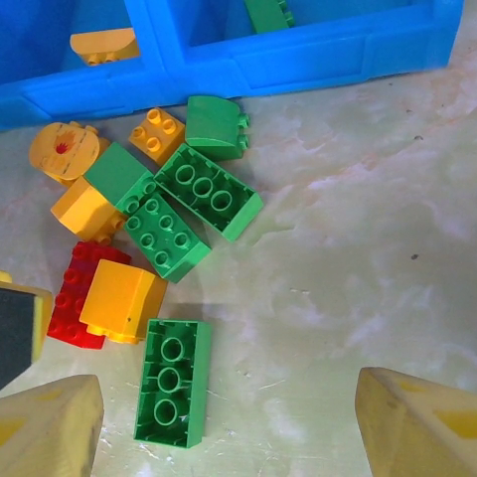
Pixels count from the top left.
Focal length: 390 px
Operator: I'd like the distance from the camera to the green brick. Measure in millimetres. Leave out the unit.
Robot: 212
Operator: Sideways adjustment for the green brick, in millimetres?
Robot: left 29
